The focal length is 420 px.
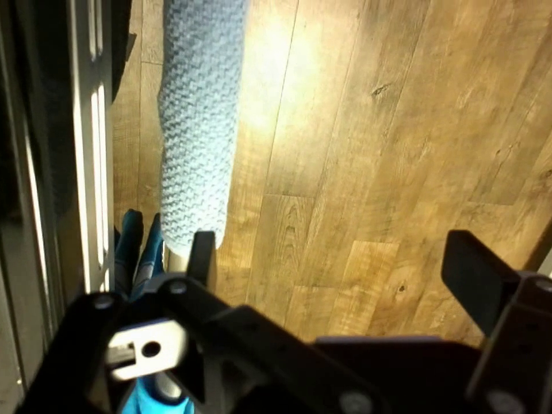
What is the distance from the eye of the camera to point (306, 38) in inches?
38.41

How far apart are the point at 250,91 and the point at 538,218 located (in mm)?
965

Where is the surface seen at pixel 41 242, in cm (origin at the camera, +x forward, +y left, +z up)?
(15.9, 9.1, -1.4)

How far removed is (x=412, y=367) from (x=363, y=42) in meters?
1.01

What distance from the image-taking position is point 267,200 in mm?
1171

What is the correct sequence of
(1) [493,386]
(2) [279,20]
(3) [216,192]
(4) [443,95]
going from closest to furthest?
(1) [493,386] < (3) [216,192] < (2) [279,20] < (4) [443,95]

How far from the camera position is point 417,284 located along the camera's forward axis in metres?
1.41

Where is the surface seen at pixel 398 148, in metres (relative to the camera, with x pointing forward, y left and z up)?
(1.144, -0.324, 0.156)

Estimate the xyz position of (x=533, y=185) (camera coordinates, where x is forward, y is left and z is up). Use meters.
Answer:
(1.264, -0.743, 0.062)

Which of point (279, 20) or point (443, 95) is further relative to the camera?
point (443, 95)

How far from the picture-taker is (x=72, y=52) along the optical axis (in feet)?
0.50

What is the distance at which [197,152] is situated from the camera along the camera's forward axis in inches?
8.16

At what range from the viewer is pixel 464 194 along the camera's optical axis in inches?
49.15

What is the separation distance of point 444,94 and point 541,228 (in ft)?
1.94

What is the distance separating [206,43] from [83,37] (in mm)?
50

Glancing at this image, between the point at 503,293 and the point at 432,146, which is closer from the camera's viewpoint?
the point at 503,293

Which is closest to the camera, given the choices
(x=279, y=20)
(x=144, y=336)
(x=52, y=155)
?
(x=144, y=336)

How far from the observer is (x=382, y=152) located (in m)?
1.14

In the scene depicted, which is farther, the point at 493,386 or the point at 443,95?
the point at 443,95

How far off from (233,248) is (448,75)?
2.379 feet

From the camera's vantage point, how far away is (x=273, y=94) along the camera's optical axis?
1.03 m

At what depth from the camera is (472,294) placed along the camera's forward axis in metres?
0.14

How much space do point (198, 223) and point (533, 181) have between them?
1294 mm
